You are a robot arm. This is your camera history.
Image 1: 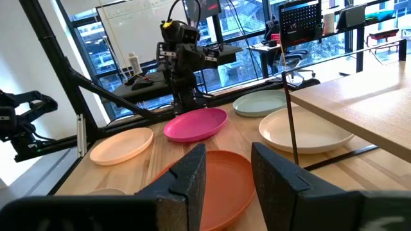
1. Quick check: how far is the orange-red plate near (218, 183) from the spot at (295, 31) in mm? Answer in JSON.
{"estimate_mm": 2269}
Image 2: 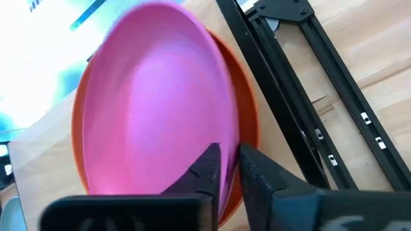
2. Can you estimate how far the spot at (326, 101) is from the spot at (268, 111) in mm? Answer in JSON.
{"estimate_mm": 159}
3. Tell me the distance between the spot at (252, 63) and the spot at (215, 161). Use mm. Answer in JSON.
{"estimate_mm": 94}
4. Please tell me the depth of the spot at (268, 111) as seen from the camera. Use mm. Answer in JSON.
{"estimate_mm": 175}
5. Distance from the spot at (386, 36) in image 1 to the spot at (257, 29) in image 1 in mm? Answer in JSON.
{"estimate_mm": 2115}
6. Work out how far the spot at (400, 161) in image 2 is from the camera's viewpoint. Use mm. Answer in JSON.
{"estimate_mm": 246}
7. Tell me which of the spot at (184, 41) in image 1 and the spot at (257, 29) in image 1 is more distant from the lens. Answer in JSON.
{"estimate": "spot at (257, 29) in image 1"}
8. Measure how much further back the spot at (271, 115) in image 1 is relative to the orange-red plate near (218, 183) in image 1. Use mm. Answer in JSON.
{"estimate_mm": 149}
